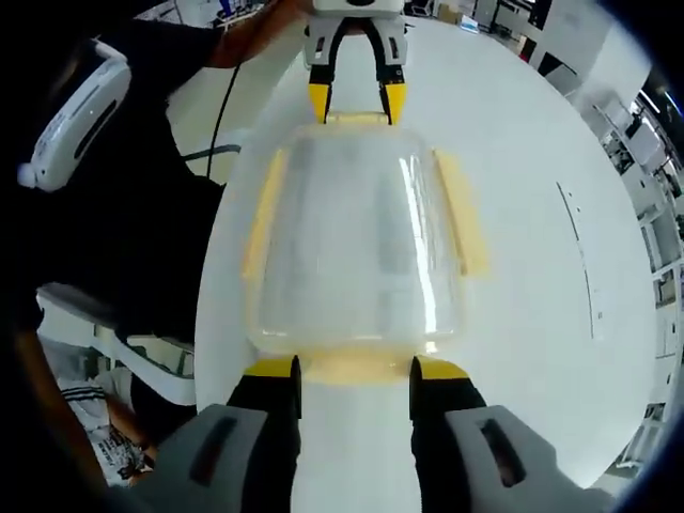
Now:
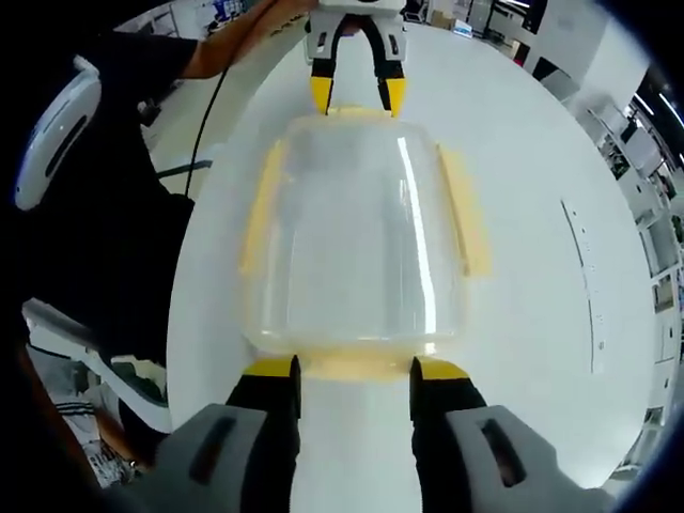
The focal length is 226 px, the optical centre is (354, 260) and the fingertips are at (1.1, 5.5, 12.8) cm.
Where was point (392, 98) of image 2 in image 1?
[392, 105]
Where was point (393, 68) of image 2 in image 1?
[393, 74]
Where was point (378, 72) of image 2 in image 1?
[379, 76]
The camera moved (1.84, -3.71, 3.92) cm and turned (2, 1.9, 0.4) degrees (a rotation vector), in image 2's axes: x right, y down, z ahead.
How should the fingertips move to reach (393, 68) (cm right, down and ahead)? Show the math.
Same point in image 1: (393, 74)
Lens distortion: too large to triangulate
Estimated depth ~ 16.7 cm
Right of the camera ~ 4.1 cm
Down from the camera ~ -19.7 cm
From the fingertips = (right, down, depth) - fingertips = (4.1, -19.7, 16.7) - (1.1, 5.5, 12.8) = (3.0, -25.2, 3.9) cm
Is that point where the fingertips would close? no
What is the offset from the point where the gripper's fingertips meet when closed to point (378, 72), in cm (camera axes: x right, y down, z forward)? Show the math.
Same point in image 1: (379, 76)
Lens distortion: too large to triangulate
Estimated depth ~ 17.4 cm
Right of the camera ~ 2.6 cm
Down from the camera ~ -19.7 cm
From the fingertips = (right, down, depth) - fingertips = (2.6, -19.7, 17.4) - (1.1, 5.5, 12.8) = (1.5, -25.2, 4.6) cm
Is that point where the fingertips would close? no
